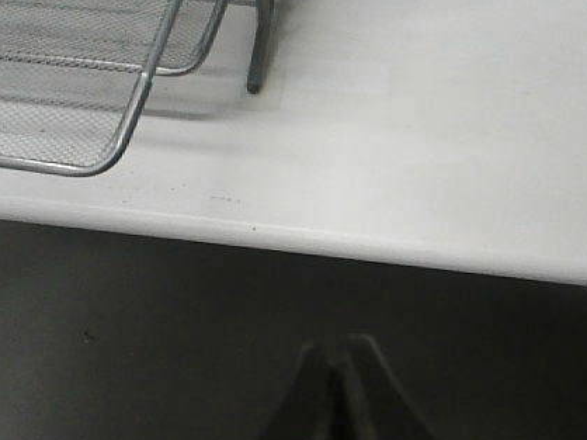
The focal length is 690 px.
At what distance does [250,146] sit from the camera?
482 mm

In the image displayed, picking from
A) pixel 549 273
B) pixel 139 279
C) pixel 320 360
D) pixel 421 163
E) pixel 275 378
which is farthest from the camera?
pixel 139 279

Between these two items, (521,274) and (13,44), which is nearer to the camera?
(521,274)

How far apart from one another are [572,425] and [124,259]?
2.691 ft

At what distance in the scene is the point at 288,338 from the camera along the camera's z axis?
120.2 centimetres

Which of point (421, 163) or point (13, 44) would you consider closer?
point (421, 163)

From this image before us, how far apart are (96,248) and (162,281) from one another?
145 mm

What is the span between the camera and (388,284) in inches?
47.77

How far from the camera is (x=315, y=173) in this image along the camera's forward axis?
468mm

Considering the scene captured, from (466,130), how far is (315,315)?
0.774 m

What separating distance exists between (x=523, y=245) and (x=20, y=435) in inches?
40.12

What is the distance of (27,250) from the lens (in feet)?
4.375

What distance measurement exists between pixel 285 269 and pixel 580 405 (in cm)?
53.4

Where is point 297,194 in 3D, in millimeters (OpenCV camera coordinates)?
(2, -17, 461)

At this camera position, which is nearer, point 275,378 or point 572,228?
point 572,228

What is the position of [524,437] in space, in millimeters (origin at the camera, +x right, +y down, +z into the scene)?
(362, 341, 1079)

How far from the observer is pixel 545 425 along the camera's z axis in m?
1.082

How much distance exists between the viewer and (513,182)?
0.452 meters

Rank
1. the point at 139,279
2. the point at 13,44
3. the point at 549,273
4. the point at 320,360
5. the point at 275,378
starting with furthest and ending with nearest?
the point at 139,279 → the point at 275,378 → the point at 13,44 → the point at 549,273 → the point at 320,360

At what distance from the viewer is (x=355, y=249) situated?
44.2 centimetres

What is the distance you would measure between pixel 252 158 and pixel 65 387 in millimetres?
882

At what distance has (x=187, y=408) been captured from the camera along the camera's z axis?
117.5 centimetres

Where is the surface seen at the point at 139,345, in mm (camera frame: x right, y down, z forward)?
(-267, 217, 1231)
